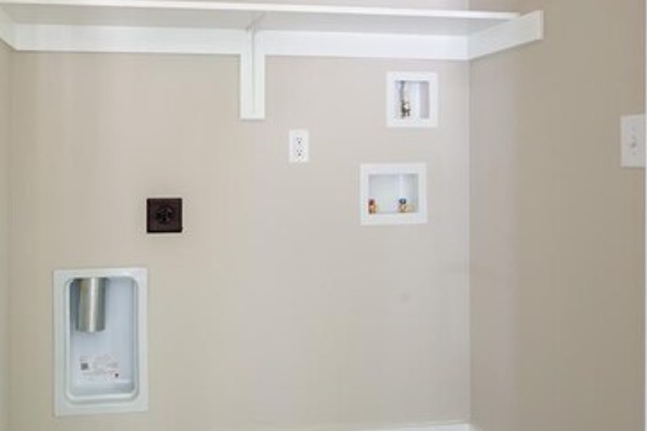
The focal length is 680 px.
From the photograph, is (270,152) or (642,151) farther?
(270,152)

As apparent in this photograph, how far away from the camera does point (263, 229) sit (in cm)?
226

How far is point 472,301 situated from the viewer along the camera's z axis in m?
2.43

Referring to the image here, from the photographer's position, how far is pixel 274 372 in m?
2.31

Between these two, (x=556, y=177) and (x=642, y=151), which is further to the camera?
(x=556, y=177)

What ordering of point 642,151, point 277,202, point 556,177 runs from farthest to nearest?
point 277,202, point 556,177, point 642,151

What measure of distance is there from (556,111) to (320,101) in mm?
764

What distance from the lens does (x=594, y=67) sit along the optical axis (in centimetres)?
174

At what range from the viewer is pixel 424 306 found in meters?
2.42

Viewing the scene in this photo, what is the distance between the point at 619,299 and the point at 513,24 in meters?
0.89

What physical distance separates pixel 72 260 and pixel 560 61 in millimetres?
1582

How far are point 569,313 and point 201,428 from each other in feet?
3.99

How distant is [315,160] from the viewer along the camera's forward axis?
2293 millimetres

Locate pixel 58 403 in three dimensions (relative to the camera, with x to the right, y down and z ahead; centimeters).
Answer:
(-85, 60, 215)

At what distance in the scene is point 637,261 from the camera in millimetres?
1633

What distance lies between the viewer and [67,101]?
6.86 feet

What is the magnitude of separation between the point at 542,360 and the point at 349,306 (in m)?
0.65

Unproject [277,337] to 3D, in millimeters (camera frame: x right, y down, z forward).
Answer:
(-157, 408, 2304)

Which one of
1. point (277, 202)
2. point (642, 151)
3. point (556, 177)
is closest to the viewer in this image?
point (642, 151)

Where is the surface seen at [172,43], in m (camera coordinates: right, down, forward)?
(-0.49, -0.56, 2.14)

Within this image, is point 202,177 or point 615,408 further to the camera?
point 202,177

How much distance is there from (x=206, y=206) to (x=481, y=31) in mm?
1092

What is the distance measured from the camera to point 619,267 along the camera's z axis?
1.69 metres
